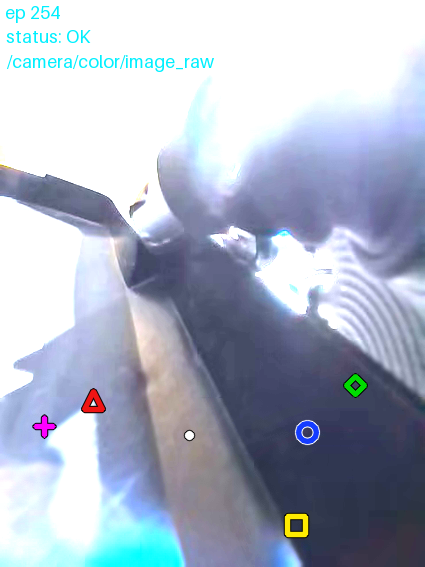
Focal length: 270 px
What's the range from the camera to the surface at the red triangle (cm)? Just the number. 8.1
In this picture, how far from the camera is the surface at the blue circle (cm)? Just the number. 7.1
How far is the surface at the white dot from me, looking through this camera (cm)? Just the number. 8.0
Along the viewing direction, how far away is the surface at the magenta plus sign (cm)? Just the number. 7.1
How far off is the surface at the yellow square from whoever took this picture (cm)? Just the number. 6.4
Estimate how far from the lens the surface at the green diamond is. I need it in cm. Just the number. 6.4
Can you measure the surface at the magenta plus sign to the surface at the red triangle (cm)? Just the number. 1.4
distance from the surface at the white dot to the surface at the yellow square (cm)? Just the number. 3.4
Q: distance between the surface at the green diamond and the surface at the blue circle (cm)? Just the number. 1.9
